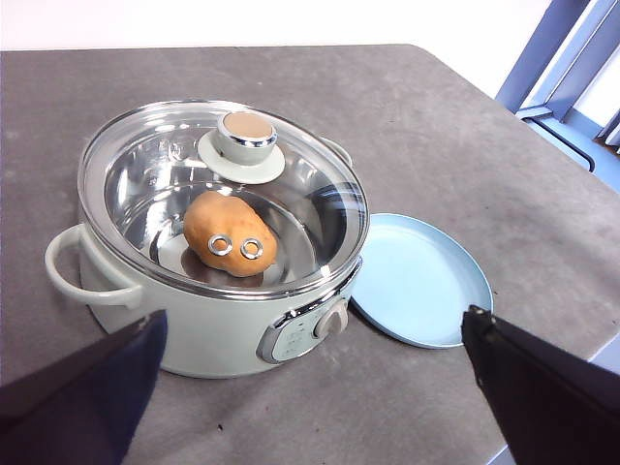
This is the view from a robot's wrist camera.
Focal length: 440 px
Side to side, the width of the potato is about 9.2cm.
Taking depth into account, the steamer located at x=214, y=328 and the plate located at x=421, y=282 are 30.8cm apart.
